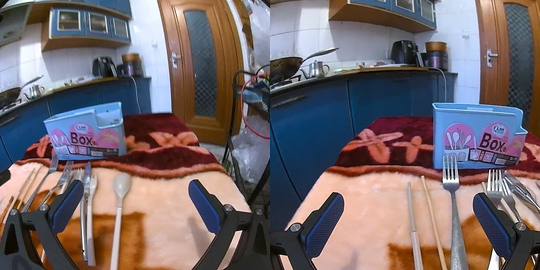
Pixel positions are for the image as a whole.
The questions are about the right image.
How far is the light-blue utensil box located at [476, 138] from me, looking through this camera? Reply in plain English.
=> From where the picture was taken, the light-blue utensil box located at [476, 138] is about 236 mm away.
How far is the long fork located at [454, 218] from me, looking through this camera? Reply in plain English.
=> From where the picture was taken, the long fork located at [454, 218] is about 160 mm away.
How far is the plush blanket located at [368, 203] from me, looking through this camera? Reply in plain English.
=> From where the picture was taken, the plush blanket located at [368, 203] is about 192 mm away.
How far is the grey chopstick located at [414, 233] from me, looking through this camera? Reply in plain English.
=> From where the picture was taken, the grey chopstick located at [414, 233] is about 142 mm away.
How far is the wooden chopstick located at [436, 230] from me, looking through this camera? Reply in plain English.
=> From where the picture was taken, the wooden chopstick located at [436, 230] is about 146 mm away.
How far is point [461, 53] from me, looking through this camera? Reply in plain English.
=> From where the picture was taken, point [461, 53] is about 1393 mm away.
